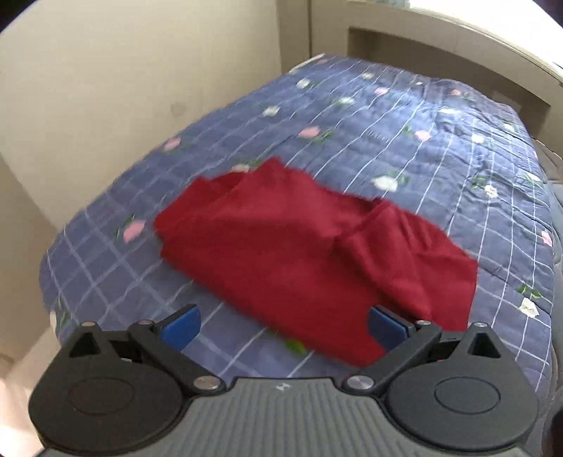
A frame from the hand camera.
What distance is there between the spot at pixel (239, 152) and the blue quilt at (405, 141)?
Close to 15.5in.
I wonder if the small dark red garment at (310, 253) is further away from the camera than the spot at pixel (495, 155). True or false?
false
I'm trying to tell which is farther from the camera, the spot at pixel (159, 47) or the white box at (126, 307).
I'd need a view that shows the white box, and this one doesn't.
So how far away from us is the spot at pixel (180, 284) in this picture?
The depth is 14.2in.
